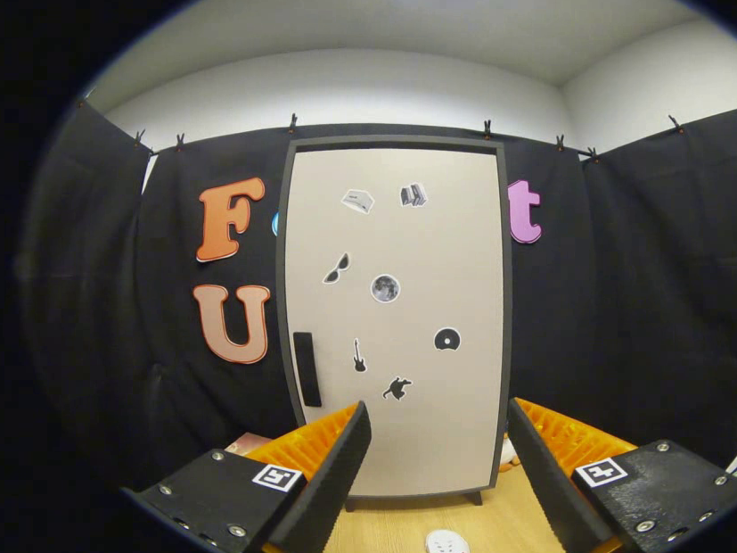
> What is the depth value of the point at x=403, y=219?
44.2 cm.
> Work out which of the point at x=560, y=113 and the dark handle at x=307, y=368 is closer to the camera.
The dark handle at x=307, y=368.
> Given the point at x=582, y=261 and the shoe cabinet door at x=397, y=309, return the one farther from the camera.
The point at x=582, y=261.
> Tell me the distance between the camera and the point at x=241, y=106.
136.0 cm.
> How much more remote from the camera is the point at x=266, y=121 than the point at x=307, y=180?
90.9 cm.
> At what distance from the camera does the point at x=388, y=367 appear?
43.7 cm.
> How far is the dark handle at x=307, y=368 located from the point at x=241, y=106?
176.9 cm.
